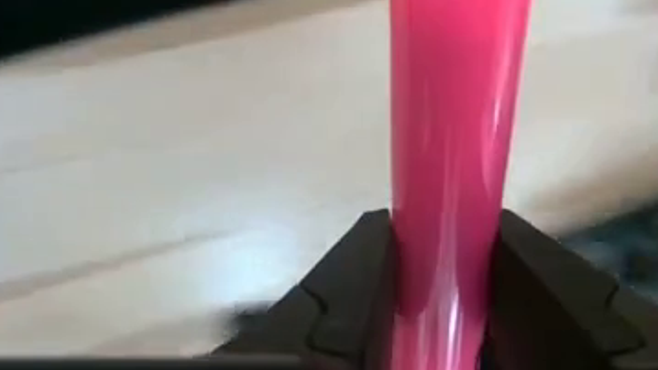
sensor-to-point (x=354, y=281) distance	3.0 inches
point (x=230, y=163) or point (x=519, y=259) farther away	point (x=230, y=163)
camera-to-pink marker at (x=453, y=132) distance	3.2 inches
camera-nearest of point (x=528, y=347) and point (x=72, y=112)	point (x=528, y=347)
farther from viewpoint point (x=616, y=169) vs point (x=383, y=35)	point (x=616, y=169)
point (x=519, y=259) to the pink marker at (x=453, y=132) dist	0.8 inches
